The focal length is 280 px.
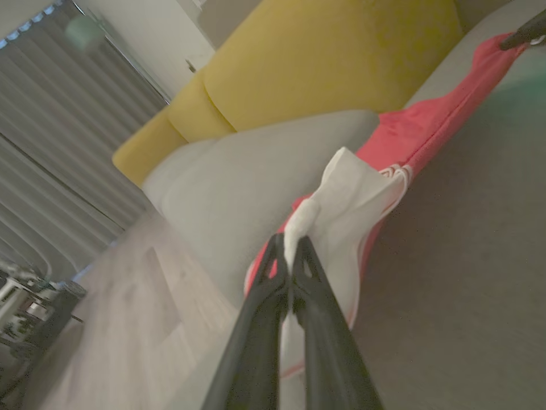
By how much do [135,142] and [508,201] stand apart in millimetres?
2772

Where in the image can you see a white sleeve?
[345, 200]

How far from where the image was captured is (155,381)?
100.3 cm

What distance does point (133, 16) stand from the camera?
2155 millimetres

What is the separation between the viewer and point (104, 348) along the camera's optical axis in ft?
4.817

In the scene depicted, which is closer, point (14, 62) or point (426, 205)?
point (426, 205)

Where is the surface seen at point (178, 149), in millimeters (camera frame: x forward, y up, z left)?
(2488, 483, 816)

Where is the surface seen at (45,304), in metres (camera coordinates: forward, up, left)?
(2.233, -0.803, 1.832)

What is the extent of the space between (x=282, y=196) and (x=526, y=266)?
0.449 meters

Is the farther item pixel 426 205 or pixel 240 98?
pixel 240 98

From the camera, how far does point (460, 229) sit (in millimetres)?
239

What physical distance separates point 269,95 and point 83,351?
1761 mm

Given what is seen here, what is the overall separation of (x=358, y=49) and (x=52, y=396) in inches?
84.06

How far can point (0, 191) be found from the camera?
9.360ft

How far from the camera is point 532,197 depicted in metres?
0.216

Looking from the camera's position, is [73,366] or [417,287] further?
[73,366]

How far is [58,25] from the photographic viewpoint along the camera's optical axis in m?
2.896

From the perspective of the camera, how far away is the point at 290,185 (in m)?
0.608
